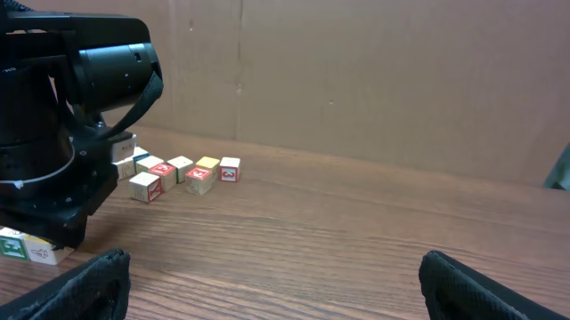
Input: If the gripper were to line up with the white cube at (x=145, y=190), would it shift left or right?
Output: Left
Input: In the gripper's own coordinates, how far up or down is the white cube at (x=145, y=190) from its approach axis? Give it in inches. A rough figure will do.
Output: 5 in down
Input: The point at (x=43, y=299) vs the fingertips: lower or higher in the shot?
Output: Lower
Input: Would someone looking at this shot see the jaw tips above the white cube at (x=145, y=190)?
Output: No
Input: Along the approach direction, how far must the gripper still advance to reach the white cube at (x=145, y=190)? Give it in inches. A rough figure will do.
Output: 11 in
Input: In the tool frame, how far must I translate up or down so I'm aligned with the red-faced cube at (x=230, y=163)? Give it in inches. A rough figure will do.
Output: 5 in down
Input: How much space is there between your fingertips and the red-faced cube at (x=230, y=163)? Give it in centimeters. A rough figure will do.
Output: 39 cm
